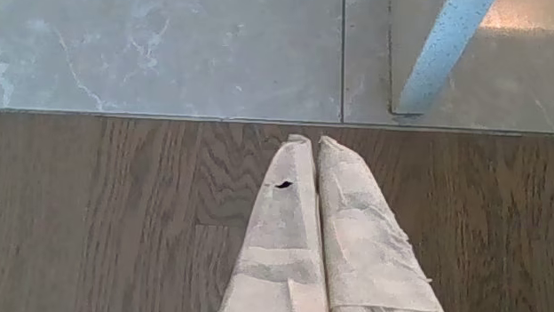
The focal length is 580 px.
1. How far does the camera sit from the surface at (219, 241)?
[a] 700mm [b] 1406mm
a
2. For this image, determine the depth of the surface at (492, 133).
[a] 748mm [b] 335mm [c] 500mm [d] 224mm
a
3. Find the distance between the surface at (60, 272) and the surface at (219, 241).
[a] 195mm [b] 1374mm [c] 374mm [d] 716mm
a
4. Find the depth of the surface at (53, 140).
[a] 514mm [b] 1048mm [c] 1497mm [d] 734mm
d
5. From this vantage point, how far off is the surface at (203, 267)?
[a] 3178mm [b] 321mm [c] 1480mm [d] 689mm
d
